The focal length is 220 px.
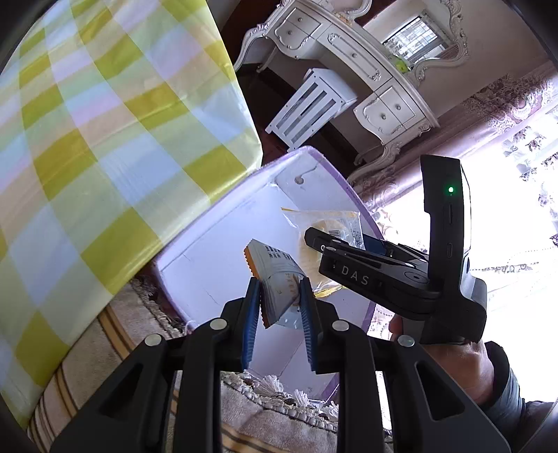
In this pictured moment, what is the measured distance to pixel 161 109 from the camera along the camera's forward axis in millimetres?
172

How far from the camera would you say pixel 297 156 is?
33.9cm

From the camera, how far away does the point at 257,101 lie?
1290mm

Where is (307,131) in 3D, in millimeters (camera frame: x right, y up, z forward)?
(152, 553, 1092)

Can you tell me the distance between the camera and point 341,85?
3.093ft

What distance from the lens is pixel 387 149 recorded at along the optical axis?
108.7 cm

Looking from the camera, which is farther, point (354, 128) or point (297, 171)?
point (354, 128)

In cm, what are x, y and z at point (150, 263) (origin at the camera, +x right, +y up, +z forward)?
(-10.6, -2.6, 15.1)

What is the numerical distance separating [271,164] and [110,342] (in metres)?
0.254

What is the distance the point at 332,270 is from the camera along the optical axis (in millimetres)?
142

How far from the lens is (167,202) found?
0.503 ft

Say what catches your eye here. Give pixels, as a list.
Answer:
- table [105,139]

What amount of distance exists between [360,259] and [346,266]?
1.1 cm

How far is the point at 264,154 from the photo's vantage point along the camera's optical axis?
1.128 metres

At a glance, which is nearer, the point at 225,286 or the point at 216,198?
the point at 216,198

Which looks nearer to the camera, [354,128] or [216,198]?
[216,198]

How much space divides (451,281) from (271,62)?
1.938m

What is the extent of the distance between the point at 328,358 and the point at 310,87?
1133mm
